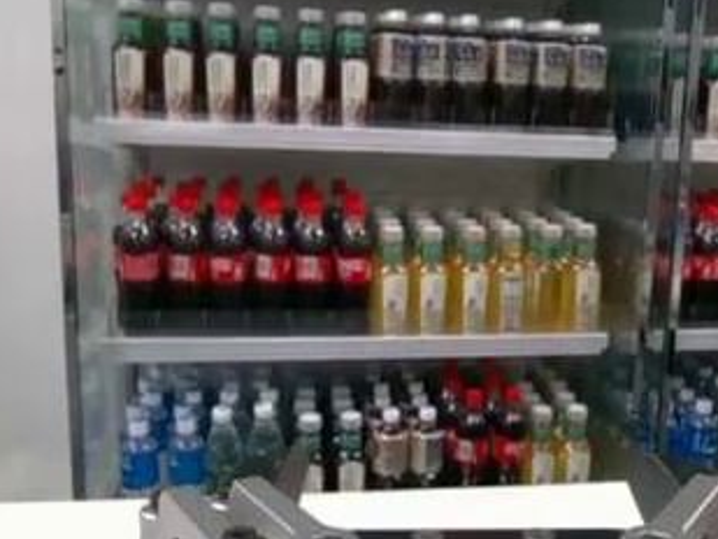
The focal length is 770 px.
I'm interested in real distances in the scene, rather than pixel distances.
Question: Can you estimate how far pixel (449, 121) is from pixel (154, 108)?
Answer: It's about 0.49m.

Question: Which one is closer up, pixel (163, 338) or pixel (412, 370)?
Answer: That would be pixel (163, 338).

Question: If you measured straight from pixel (163, 338) to pixel (503, 496) with a ruler, what would you get?
Answer: Estimated: 0.79m.

Question: Determine whether pixel (503, 496) is positioned farther from the camera than pixel (154, 108).
Answer: Nope

Question: Which one's nearer, pixel (10, 293) or pixel (605, 386)?
Answer: Pixel (605, 386) is nearer the lens.

Question: From where this photo was taken, how far away is pixel (449, 121)?
Answer: Pixel (449, 121) sits about 1.34m away.

